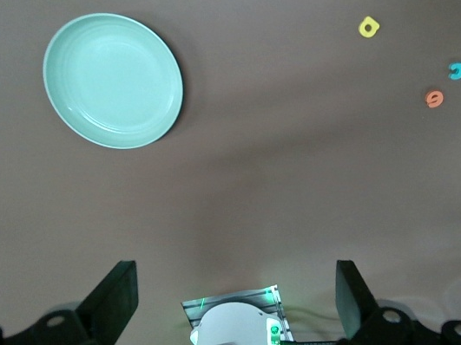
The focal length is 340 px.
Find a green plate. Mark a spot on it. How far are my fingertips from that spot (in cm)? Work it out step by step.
Where the fingertips would meet: at (237, 267), depth ≈ 16.4 cm
Green plate: at (114, 84), depth ≈ 50.5 cm
Forward = object depth - fingertip depth = 50.5 - 16.4 = 34.1 cm
Right of the fingertips ≈ -20.8 cm
Down from the fingertips ≈ -14.7 cm
Straight-line distance = sqrt(forward^2 + right^2 + down^2) = sqrt(34.1^2 + (-20.8)^2 + (-14.7)^2) = 42.6 cm
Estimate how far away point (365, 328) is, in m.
0.100
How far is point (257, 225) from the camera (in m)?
0.608
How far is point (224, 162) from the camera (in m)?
0.560
